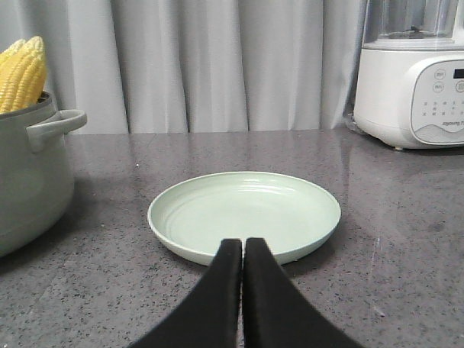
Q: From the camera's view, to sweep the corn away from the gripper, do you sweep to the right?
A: no
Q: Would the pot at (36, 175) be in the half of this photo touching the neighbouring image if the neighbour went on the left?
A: yes
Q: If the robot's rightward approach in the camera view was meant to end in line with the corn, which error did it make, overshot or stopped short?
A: overshot
